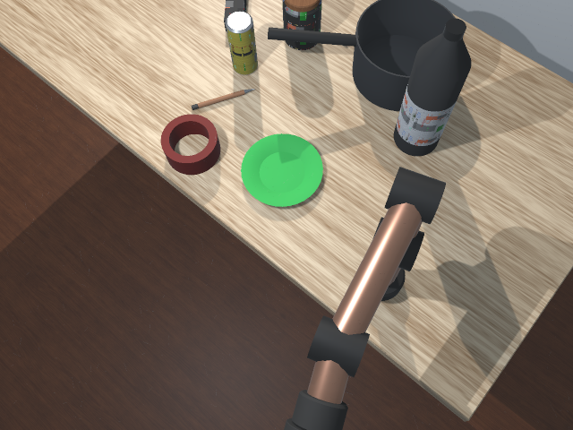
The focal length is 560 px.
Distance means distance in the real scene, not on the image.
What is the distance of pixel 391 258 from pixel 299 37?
506 millimetres

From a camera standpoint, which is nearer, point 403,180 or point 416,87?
point 403,180

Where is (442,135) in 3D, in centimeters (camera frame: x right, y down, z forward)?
(30.8, -15.6, 110.4)

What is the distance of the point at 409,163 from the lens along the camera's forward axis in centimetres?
108.1

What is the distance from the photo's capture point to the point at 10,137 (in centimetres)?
213.1

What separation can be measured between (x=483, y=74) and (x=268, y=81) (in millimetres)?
447

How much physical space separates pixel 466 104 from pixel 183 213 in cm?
114.8

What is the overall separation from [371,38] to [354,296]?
66.0 centimetres

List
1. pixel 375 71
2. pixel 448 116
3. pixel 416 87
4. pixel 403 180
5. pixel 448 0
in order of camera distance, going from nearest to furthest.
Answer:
pixel 403 180 → pixel 416 87 → pixel 448 116 → pixel 375 71 → pixel 448 0

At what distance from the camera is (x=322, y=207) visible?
3.444 feet

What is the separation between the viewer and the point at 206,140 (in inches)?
43.82

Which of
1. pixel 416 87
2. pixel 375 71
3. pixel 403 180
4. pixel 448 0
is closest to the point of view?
pixel 403 180

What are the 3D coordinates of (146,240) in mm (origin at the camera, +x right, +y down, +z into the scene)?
(-490, 89, 1953)

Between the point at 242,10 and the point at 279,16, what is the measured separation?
88mm

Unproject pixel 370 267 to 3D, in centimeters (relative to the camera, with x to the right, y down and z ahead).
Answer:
(11.1, 7.0, 74.4)

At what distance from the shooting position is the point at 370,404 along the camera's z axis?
1723 millimetres

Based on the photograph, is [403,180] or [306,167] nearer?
[403,180]

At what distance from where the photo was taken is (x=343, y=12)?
4.039 ft

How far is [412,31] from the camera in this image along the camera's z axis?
1.18 m

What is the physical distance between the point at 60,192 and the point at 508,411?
5.519ft

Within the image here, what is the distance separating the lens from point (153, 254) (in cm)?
193.1

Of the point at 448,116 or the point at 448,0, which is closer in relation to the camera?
the point at 448,116

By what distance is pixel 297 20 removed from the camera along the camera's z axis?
1.10 meters
